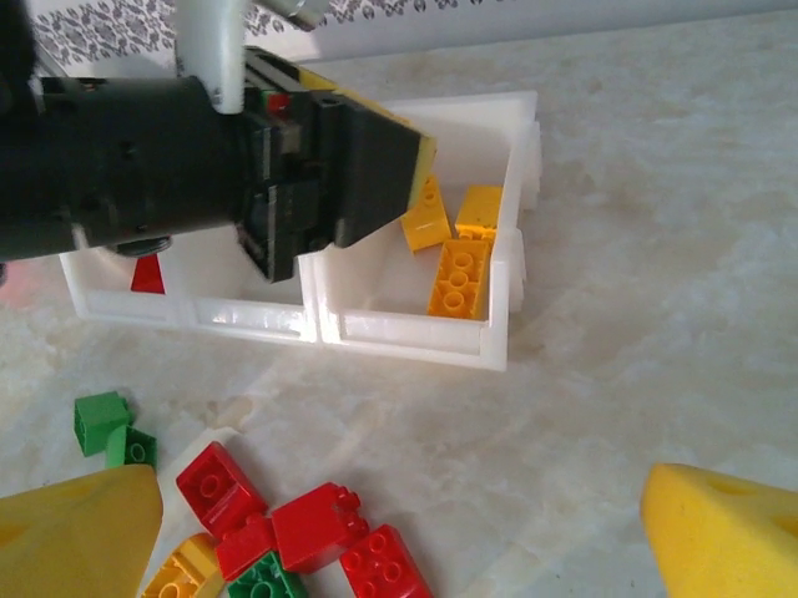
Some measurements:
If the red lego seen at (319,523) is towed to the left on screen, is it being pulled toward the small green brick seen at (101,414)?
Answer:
yes
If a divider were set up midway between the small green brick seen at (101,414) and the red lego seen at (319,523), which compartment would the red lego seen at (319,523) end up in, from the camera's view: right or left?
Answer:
right
